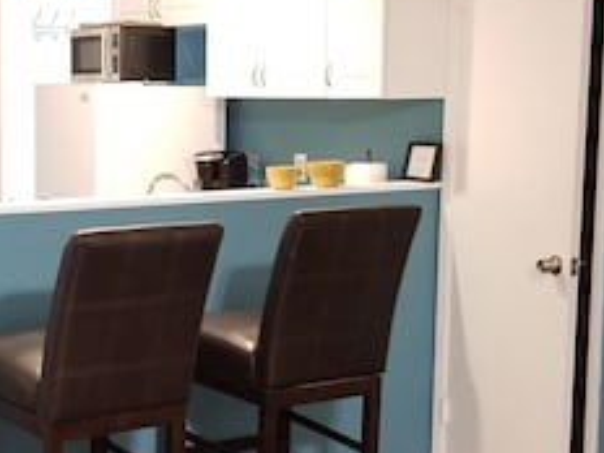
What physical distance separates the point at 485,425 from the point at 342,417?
469 millimetres

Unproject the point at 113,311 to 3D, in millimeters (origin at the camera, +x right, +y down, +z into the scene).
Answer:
(-452, 203, 3207)

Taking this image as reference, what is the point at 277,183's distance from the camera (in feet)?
14.4

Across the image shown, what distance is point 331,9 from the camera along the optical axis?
15.4ft

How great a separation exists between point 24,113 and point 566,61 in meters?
3.14

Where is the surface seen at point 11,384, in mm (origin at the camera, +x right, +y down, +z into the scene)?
(-728, 396, 3321)

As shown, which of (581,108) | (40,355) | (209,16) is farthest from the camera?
(209,16)

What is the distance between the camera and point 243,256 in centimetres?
424

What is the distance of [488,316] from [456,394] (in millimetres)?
332

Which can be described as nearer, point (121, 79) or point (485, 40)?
point (485, 40)

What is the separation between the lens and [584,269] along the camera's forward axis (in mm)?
4229

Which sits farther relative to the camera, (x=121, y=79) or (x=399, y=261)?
(x=121, y=79)

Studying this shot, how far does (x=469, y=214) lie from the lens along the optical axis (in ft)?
14.9

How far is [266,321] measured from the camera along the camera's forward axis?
3608 millimetres

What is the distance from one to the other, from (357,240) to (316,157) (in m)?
1.62

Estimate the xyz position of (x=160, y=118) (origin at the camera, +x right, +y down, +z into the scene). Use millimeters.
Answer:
(-586, -448, 5569)

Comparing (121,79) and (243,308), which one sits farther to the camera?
(121,79)

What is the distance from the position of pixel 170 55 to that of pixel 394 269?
2.13m

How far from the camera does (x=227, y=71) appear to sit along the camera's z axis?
5.23 m

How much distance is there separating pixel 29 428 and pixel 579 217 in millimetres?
1821

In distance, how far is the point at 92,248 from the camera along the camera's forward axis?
310 cm

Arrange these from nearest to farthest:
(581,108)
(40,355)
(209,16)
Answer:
(40,355) → (581,108) → (209,16)

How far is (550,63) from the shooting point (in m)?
4.22
